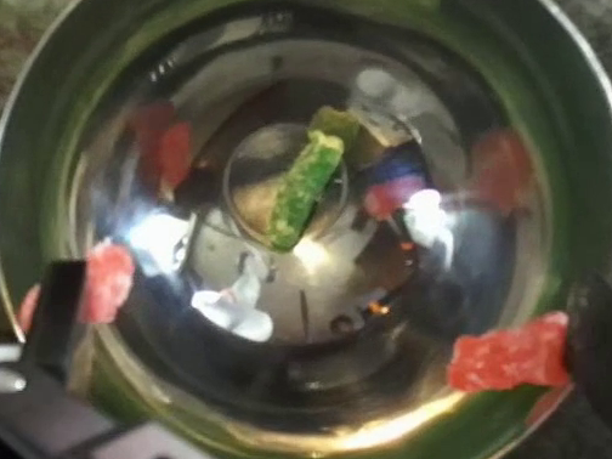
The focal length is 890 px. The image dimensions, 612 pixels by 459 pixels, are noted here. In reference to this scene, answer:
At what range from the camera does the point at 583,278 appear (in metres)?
0.17

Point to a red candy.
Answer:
(107, 284)

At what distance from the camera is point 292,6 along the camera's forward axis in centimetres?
18.0

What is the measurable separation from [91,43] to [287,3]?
1.58 inches

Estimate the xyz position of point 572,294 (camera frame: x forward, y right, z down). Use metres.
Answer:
(0.174, 0.048, 0.012)

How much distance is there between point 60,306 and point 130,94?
0.212 feet

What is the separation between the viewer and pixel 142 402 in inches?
7.22

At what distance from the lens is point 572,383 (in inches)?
6.78

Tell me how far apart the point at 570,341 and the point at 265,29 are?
8.3 cm

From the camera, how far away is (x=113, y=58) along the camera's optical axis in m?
0.18

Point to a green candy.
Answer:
(304, 193)

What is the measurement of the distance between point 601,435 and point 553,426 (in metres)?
0.01

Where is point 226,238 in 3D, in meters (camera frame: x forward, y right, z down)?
(0.204, -0.018, 0.002)

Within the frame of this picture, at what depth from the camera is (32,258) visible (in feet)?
0.59

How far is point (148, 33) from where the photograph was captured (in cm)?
17.7

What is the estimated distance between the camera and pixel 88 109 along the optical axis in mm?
181
